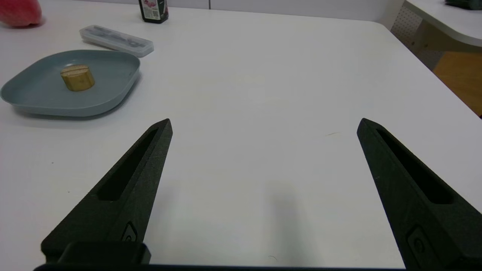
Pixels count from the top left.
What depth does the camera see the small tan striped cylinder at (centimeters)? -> 29.7 centimetres
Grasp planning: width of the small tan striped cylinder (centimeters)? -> 3.2 centimetres
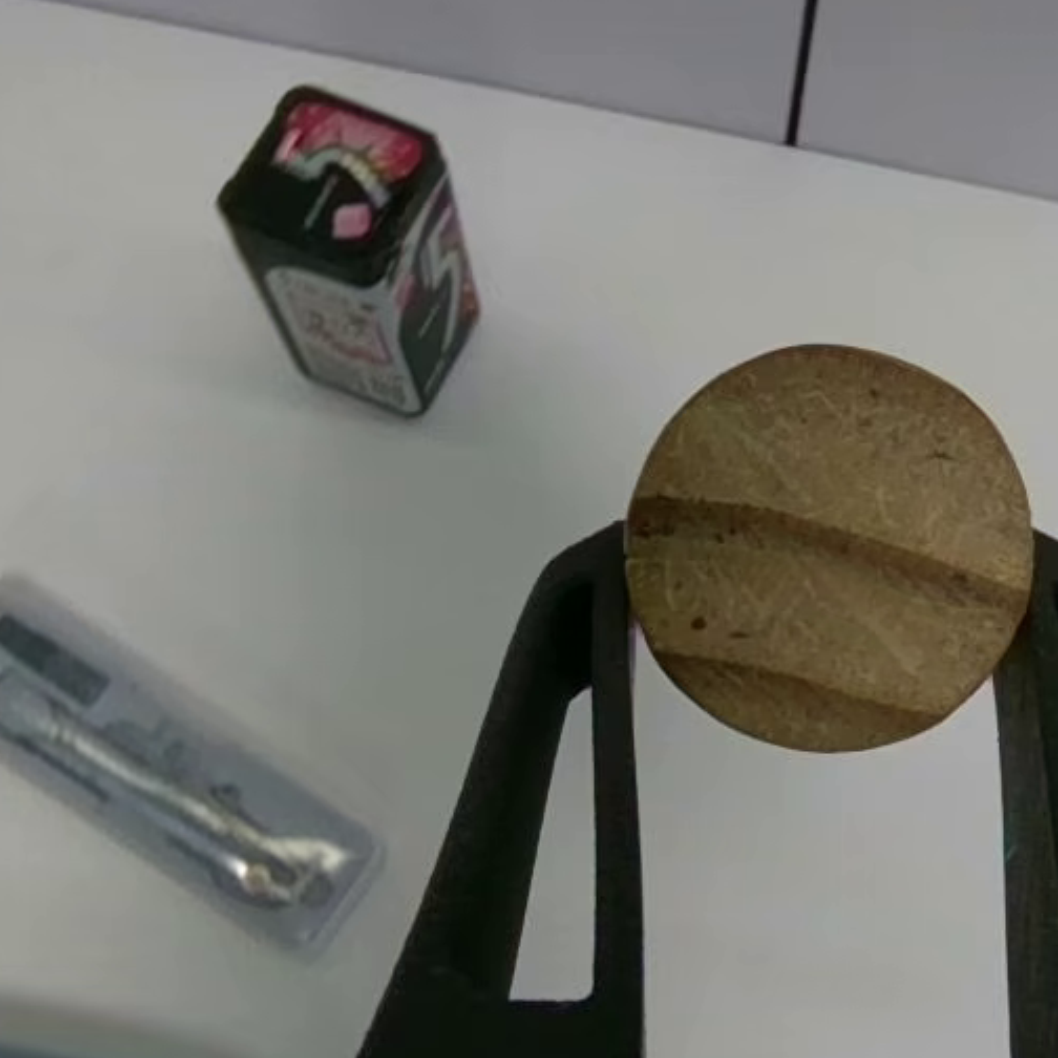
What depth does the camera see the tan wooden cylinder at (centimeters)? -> 8.7 centimetres
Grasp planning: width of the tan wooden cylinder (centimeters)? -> 2.6 centimetres
